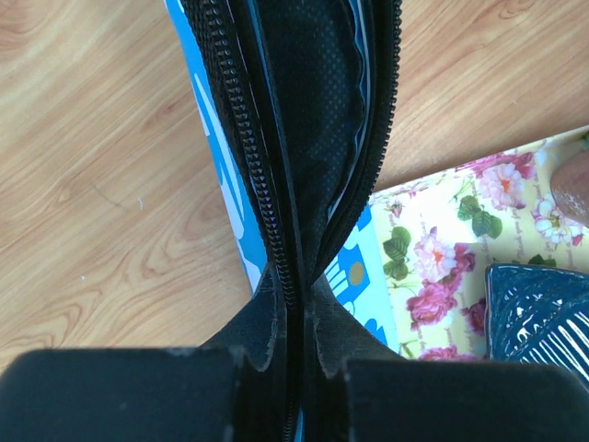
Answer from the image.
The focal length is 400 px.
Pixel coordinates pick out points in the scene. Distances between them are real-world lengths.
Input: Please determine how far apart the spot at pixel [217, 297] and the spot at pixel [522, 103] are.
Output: The real-world distance between the spot at pixel [217, 297] and the spot at pixel [522, 103] is approximately 241 millimetres.
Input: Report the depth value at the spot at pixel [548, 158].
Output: The spot at pixel [548, 158] has a depth from the camera of 263 millimetres.
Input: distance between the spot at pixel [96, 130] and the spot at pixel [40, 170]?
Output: The distance from the spot at pixel [96, 130] to the spot at pixel [40, 170] is 45 millimetres.
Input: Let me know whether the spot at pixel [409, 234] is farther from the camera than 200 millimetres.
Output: Yes
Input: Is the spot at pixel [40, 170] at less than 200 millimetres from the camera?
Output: No
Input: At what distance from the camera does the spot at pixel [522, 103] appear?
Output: By my estimate, the spot at pixel [522, 103] is 259 millimetres from the camera.
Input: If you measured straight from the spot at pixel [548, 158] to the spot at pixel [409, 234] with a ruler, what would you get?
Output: The estimated distance from the spot at pixel [409, 234] to the spot at pixel [548, 158] is 107 millimetres.
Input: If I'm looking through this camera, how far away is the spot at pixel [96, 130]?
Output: The spot at pixel [96, 130] appears at a camera distance of 249 millimetres.
